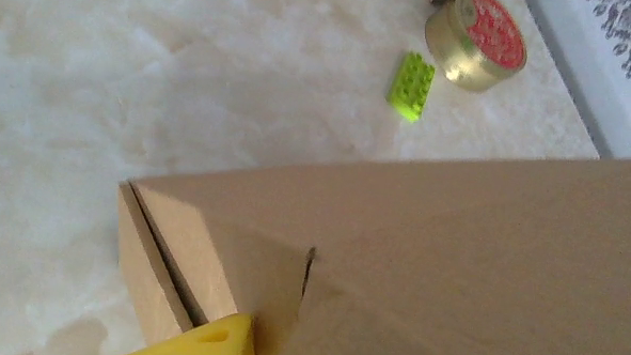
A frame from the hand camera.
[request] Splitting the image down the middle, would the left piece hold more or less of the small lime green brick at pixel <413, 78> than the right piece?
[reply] Less
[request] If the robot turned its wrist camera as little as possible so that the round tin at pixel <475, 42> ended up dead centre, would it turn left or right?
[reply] Right
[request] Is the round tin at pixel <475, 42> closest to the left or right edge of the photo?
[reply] Right
